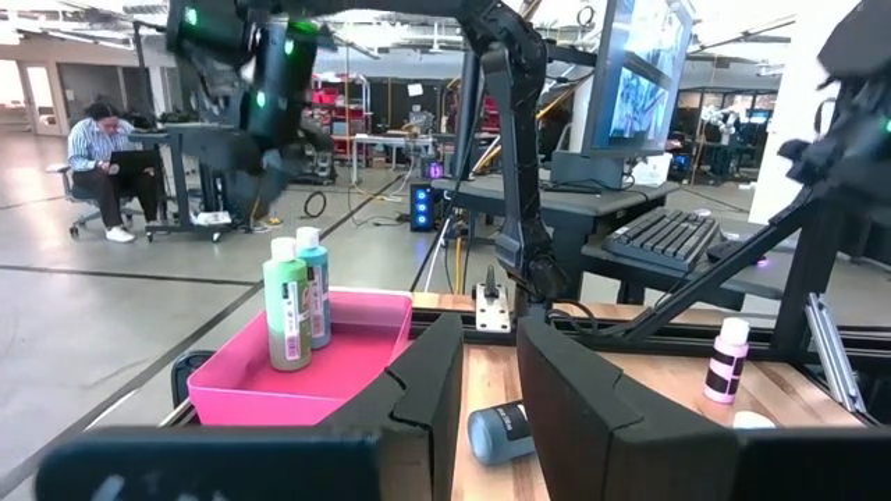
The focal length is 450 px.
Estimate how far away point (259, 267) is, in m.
3.20
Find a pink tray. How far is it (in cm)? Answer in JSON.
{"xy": [242, 394], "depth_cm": 40.8}
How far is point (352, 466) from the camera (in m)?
0.04
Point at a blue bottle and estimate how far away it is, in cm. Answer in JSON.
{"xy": [311, 251], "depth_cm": 58.4}
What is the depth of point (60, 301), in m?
2.56
